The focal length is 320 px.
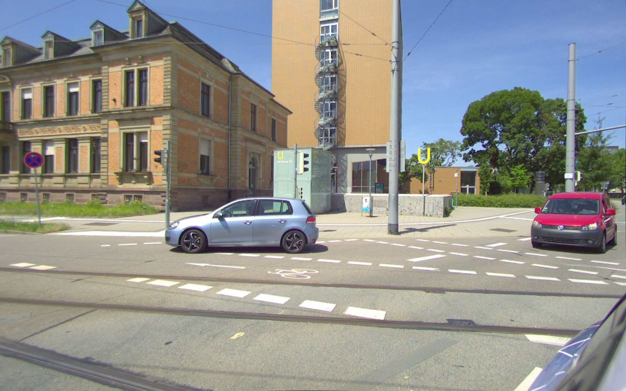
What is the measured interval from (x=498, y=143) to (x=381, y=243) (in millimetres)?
61047

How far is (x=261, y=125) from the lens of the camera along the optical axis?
3160 cm

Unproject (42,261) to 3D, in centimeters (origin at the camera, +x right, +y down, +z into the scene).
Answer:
(-570, 144, 694)

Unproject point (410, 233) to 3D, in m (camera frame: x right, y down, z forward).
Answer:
(4.25, 1.66, 13.47)

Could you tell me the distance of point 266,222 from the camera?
8405 mm

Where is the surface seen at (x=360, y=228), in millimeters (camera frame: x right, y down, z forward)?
(2296, 1581, 14394)

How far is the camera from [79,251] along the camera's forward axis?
8.39 m

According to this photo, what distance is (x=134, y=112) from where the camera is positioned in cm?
2157

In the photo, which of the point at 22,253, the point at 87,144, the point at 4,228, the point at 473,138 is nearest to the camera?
the point at 22,253

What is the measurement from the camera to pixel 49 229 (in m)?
12.3

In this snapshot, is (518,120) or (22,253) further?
(518,120)

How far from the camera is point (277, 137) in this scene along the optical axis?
37.2 m

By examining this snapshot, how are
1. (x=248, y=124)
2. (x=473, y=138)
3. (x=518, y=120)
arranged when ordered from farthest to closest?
(x=473, y=138), (x=518, y=120), (x=248, y=124)

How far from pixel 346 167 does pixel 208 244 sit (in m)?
38.6

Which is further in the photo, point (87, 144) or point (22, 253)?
point (87, 144)

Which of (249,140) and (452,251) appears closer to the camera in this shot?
(452,251)

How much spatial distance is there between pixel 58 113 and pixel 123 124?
7.57 meters

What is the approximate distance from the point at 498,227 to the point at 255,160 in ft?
68.7

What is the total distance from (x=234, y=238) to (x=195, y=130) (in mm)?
17106

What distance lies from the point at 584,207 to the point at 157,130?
22.3m

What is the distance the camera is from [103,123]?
22.5 meters

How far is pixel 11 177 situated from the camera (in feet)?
87.4

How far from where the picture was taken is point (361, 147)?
148ft
